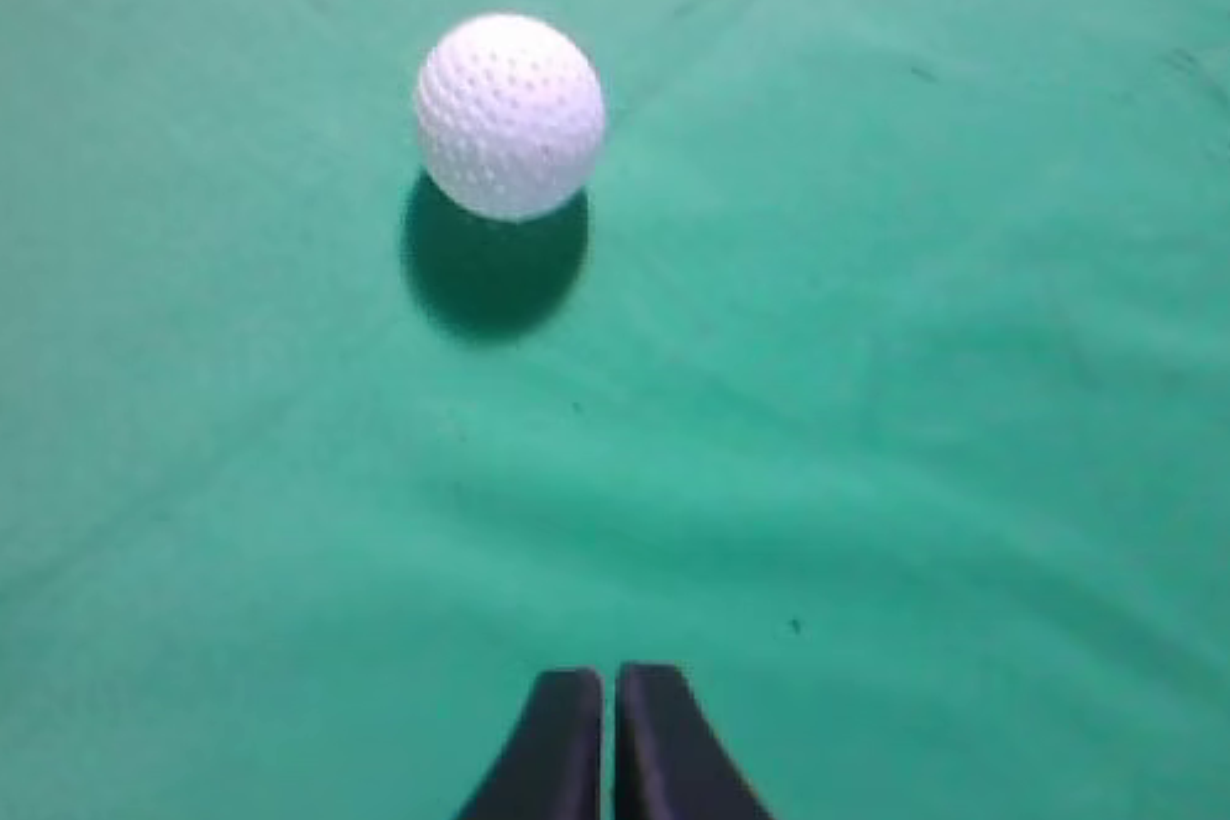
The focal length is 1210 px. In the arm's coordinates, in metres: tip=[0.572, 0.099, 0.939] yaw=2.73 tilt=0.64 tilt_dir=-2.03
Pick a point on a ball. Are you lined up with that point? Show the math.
Ball: pixel (510, 109)
Going straight down, the gripper lands at: (584, 771)
Error right in the image ≈ -0.017 m
Error up in the image ≈ 0.121 m
Image right, in the arm's axes = (cos(yaw), sin(yaw)) = (cos(2.73), sin(2.73)) = (-0.916, 0.400)
Image up, in the arm's axes = (-sin(yaw), cos(yaw)) = (-0.400, -0.916)
Move = error right × image right + error up × image up = -0.017 × (-0.916, 0.400) + 0.121 × (-0.400, -0.916) = (-0.033, -0.118) m
New position = tip + move = (0.572, 0.099) + (-0.033, -0.118) = (0.539, -0.019) m
Distance to move = √((-0.033)² + (-0.118)²) = 0.123 m
Lined up (within 0.02 m)? 0.123 ≥ 0.02, so no
